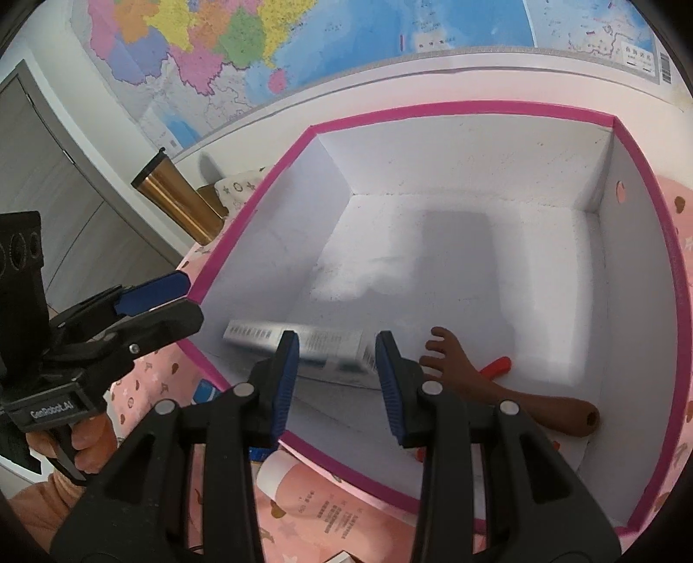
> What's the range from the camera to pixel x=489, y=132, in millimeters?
Pixel x=489, y=132 sits about 166 mm away.
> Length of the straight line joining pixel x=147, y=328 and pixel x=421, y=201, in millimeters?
264 mm or so.
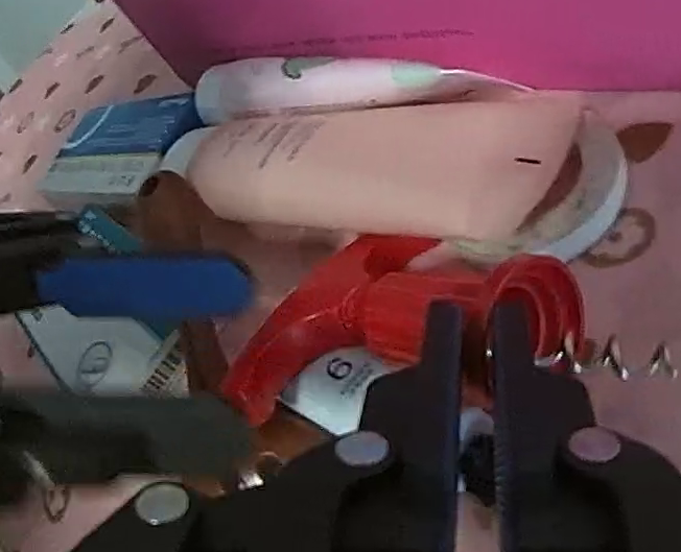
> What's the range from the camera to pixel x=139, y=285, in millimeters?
Pixel x=139, y=285 sits about 168 mm away.
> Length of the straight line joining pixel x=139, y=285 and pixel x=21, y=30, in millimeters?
1299 mm or so.
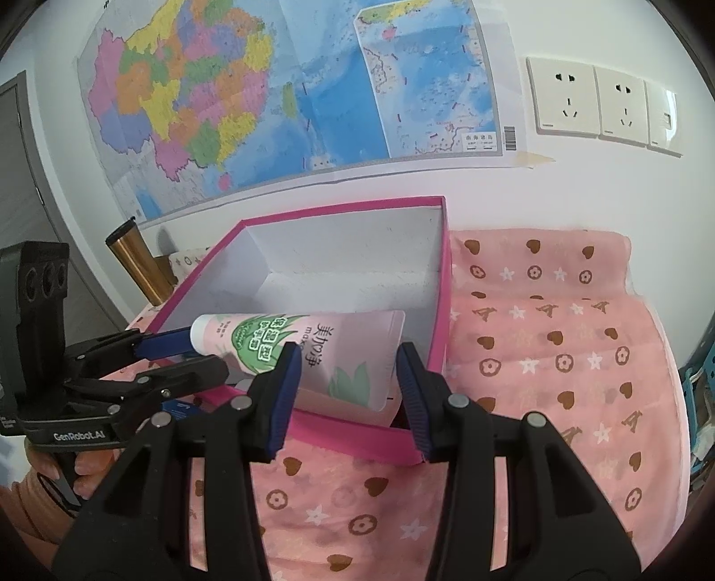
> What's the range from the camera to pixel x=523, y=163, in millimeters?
Pixel x=523, y=163 sits about 243 mm away.
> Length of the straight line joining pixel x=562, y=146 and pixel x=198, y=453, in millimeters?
377 mm or so.
